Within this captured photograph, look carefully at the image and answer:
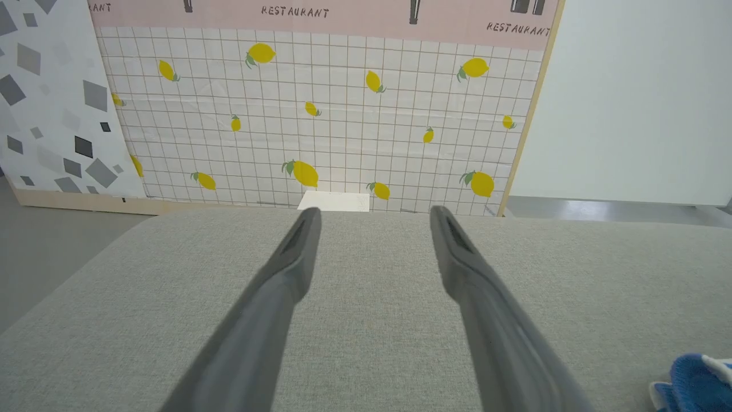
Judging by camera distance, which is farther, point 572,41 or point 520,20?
point 572,41

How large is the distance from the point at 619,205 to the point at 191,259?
60.32 inches

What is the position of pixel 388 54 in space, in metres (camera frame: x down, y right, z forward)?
(-0.379, 0.065, 0.746)

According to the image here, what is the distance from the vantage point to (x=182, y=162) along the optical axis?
900mm

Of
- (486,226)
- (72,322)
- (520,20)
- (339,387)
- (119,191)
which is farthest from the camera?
(119,191)

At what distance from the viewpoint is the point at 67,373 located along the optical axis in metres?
0.193

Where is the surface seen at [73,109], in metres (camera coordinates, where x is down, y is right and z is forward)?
(-0.264, -0.893, 0.813)

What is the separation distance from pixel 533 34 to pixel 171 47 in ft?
3.188

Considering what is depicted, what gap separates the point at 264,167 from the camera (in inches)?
35.57

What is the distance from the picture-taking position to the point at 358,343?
225mm

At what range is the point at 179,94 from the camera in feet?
2.610

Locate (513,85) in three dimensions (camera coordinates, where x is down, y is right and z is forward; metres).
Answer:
(-0.309, 0.422, 0.775)

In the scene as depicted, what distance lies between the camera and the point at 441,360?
214mm

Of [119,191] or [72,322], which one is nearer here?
[72,322]

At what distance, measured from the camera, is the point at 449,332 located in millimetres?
237

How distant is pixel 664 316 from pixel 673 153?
1227 mm

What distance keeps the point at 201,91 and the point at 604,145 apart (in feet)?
4.583

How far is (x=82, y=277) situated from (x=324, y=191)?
678 mm

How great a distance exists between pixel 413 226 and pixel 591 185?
110.0cm

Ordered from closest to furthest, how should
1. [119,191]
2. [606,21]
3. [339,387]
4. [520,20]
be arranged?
[339,387], [520,20], [606,21], [119,191]

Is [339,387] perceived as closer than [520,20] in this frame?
Yes

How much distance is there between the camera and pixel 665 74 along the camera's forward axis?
0.895 meters

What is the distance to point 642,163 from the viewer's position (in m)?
1.047
